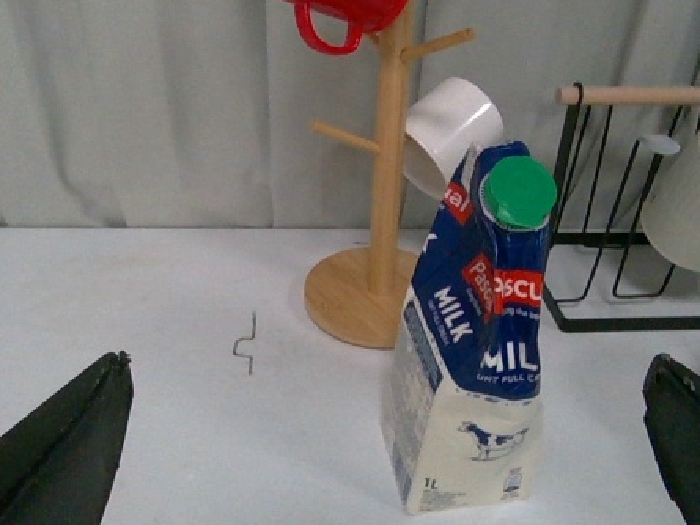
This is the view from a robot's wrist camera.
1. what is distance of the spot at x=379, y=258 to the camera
48.9 centimeters
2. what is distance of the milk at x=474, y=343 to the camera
30.2 centimeters
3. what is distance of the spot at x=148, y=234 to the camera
60.1 centimeters
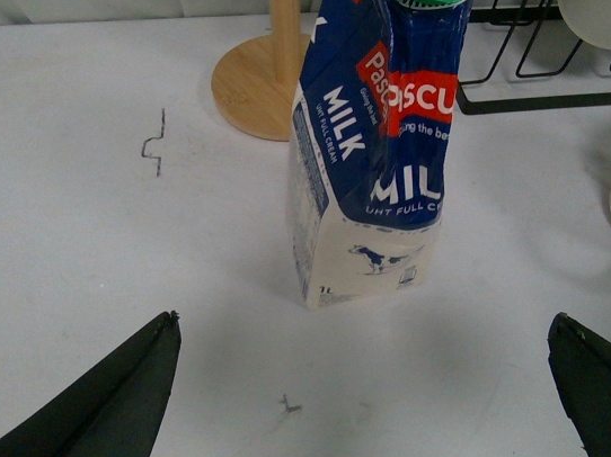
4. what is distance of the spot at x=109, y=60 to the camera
39.9 centimeters
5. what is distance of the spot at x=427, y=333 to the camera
26.1 centimeters
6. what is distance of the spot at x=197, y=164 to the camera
33.2 centimeters
